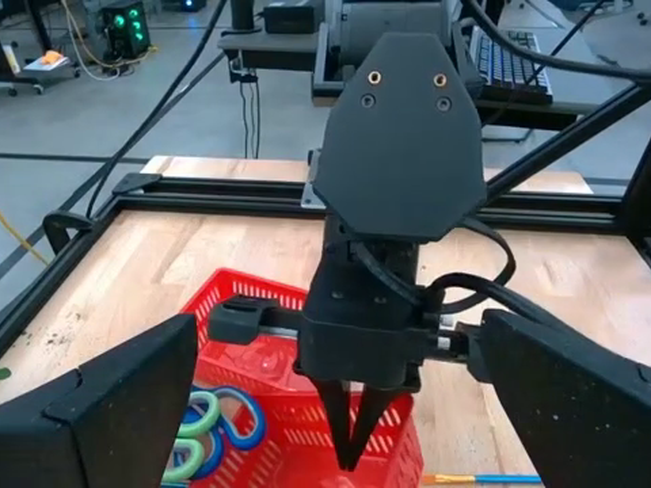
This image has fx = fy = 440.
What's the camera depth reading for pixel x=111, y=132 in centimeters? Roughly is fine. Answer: 303 centimetres.
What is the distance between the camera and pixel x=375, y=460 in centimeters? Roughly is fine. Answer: 32 centimetres.
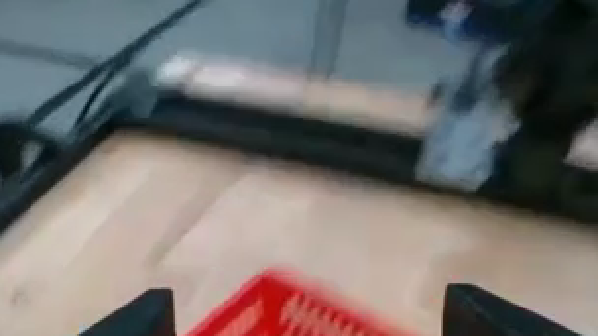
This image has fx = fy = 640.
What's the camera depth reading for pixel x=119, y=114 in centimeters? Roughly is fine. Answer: 58 centimetres.
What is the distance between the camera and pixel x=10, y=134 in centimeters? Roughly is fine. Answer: 52 centimetres.
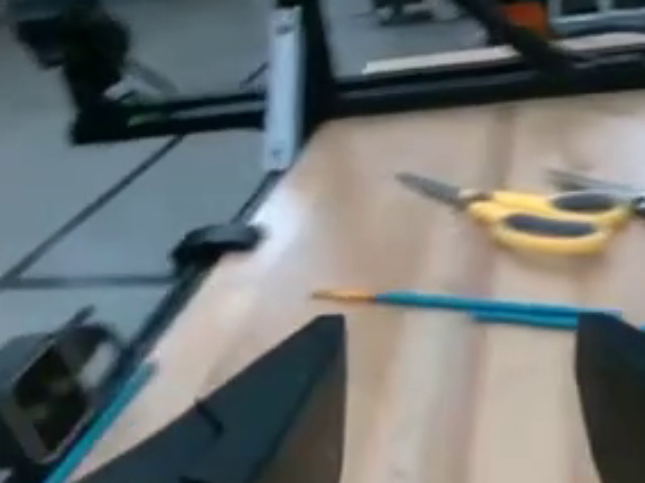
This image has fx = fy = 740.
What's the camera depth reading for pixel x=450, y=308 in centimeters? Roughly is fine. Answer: 39 centimetres.
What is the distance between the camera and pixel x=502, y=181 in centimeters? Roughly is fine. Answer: 51 centimetres.
